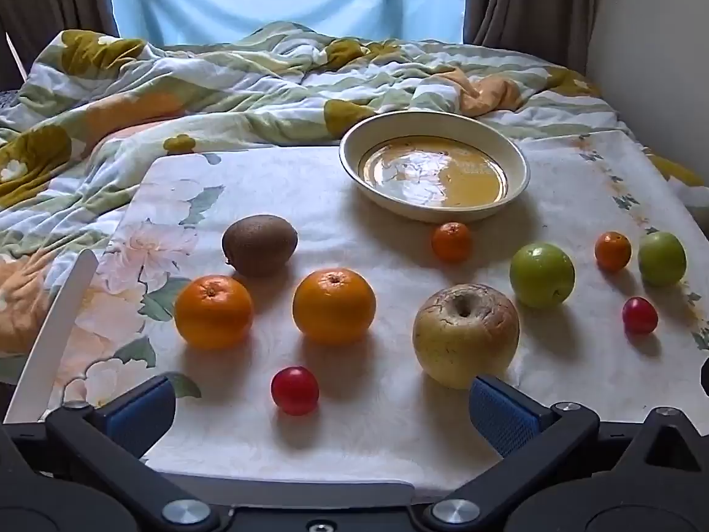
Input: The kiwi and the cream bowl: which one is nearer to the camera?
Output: the kiwi
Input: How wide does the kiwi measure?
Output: 6.2cm
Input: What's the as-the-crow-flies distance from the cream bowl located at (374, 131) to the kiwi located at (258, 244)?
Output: 22.7cm
